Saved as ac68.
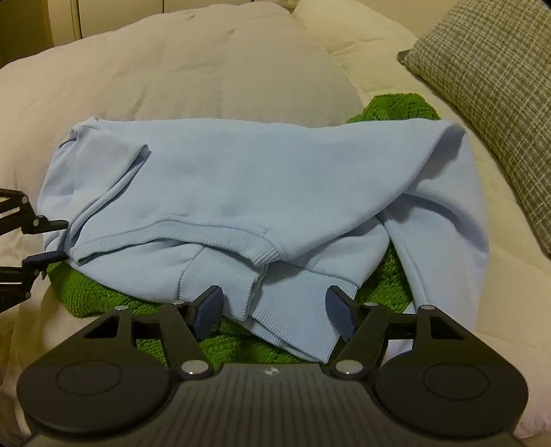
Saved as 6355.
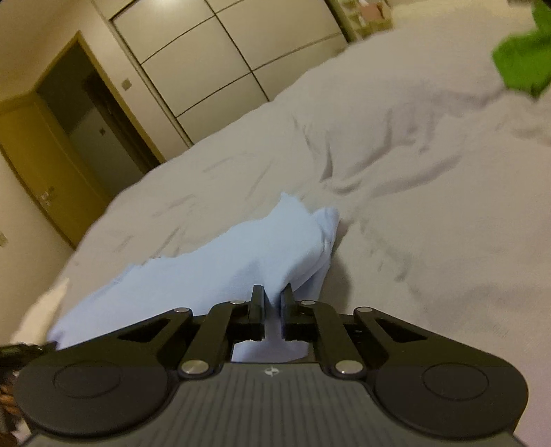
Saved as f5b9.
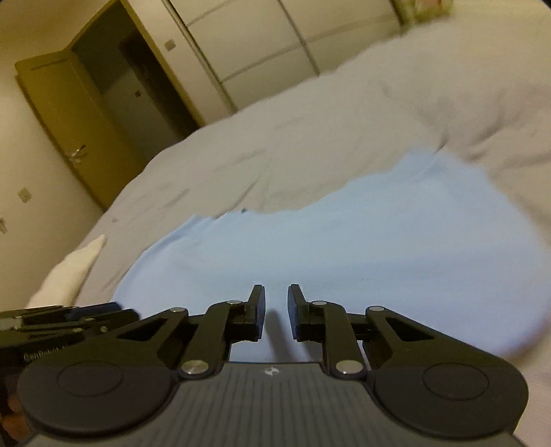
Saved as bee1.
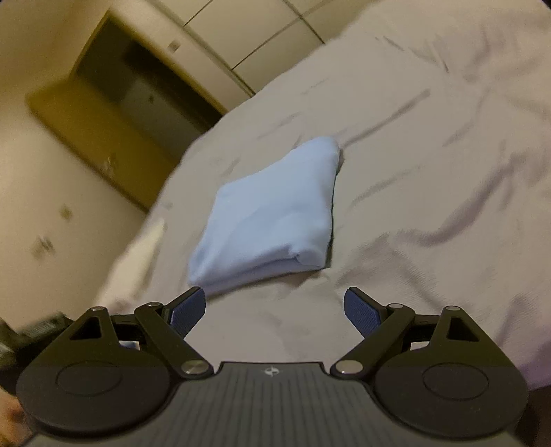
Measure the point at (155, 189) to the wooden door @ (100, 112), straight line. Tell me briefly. Somewhere around 995 millimetres.
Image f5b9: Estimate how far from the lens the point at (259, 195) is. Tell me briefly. It's about 453 millimetres away.
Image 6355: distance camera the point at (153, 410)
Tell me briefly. About 38 millimetres from the camera.
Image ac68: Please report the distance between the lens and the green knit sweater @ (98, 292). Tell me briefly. Roughly 168 millimetres.
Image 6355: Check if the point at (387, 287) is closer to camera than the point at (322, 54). yes
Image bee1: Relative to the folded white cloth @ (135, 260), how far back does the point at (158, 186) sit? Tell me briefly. Just about 1508 millimetres.
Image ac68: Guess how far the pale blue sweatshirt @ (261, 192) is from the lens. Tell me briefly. 210 millimetres.
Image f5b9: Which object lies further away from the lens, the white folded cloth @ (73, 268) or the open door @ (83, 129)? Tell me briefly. The open door, it's more distant.
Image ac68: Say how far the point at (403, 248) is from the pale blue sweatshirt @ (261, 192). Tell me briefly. roughly 120 millimetres
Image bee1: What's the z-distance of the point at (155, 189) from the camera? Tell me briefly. Maybe 2184 millimetres.
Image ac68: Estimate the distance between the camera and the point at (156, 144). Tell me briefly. 271 millimetres or so.
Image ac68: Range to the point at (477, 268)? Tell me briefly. It's about 176 millimetres away.
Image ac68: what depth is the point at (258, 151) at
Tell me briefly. 239 millimetres.
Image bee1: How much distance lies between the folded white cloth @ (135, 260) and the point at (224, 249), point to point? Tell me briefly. Just about 554 millimetres.
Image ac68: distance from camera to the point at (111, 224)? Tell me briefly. Its depth is about 215 millimetres.
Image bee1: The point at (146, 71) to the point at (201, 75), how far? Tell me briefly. Somewhere around 1189 millimetres.
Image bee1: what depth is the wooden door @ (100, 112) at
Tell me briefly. The camera is 1892 millimetres from the wooden door @ (100, 112).
